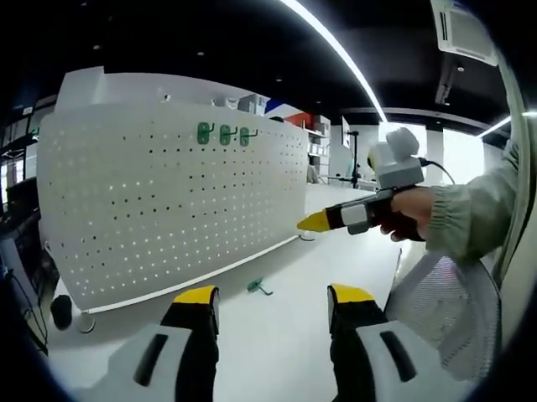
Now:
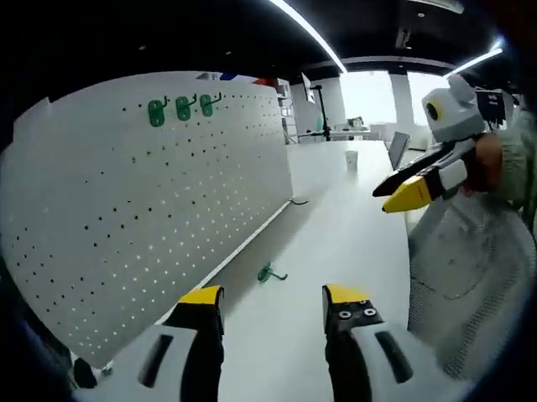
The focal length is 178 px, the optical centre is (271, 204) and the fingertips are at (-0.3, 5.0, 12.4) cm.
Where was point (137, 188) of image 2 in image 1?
[170, 187]
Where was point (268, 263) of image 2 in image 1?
[260, 279]
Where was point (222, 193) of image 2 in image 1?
[240, 212]
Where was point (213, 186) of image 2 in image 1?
[234, 204]
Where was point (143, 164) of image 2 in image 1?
[182, 170]
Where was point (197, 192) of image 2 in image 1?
[220, 205]
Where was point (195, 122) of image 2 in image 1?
[232, 149]
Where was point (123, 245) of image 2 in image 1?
[139, 227]
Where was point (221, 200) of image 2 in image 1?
[237, 217]
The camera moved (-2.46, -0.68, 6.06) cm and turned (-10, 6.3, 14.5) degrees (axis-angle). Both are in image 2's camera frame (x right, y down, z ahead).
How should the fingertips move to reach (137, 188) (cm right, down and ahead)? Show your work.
Match in image 1: (170, 187)
Lens distortion: too large to triangulate
Depth ≈ 19.5 cm
Right of the camera ≈ -18.7 cm
Down from the camera ≈ -2.2 cm
From the fingertips = (right, down, depth) − fingertips = (-18.7, -2.2, 19.5) − (-0.3, 5.0, 12.4) = (-18.4, -7.2, 7.1) cm
If I closed now, would that point be between the fingertips? no
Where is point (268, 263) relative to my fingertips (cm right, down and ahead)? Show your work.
Match in image 1: (260, 279)
Lens distortion: too large to triangulate
Depth ≈ 31.8 cm
Right of the camera ≈ -0.6 cm
Down from the camera ≈ 10.9 cm
From the fingertips = (right, down, depth) − fingertips = (-0.6, 10.9, 31.8) − (-0.3, 5.0, 12.4) = (-0.3, 5.9, 19.4) cm
If I closed now, would that point be between the fingertips? no
